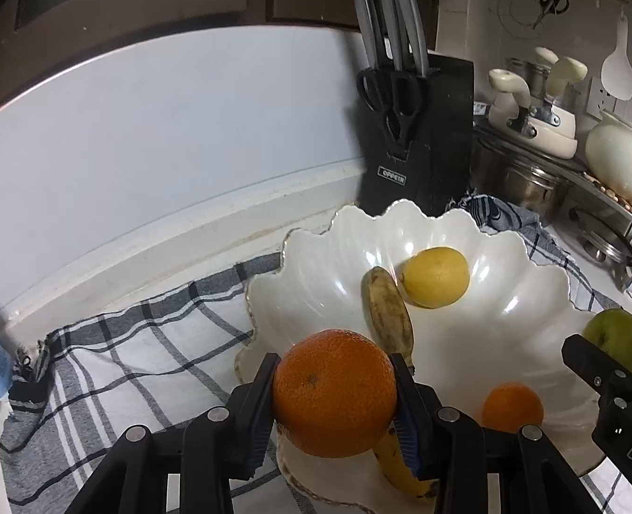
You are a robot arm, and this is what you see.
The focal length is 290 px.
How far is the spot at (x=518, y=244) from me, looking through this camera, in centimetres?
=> 23.9 centimetres
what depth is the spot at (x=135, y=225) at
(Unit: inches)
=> 10.4 inches
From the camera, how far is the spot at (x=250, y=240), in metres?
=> 0.346 metres
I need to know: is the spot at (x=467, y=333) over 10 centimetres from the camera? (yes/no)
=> Yes
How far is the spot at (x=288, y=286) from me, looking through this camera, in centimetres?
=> 21.7 centimetres
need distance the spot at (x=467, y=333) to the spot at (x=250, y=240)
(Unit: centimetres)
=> 26.1 centimetres
